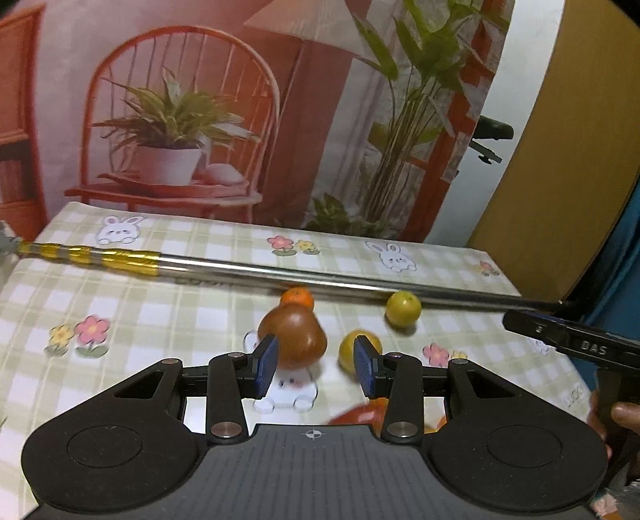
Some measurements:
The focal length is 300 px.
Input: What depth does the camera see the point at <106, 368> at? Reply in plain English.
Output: Around 23 cm.
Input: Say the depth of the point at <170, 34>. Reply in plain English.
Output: Its depth is about 36 cm.
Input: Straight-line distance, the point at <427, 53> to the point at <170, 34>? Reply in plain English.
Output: Approximately 53 cm.
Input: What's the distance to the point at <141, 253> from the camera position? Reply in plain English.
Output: 33 cm or so.
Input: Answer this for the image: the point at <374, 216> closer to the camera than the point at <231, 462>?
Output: no
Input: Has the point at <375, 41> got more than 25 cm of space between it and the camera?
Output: yes
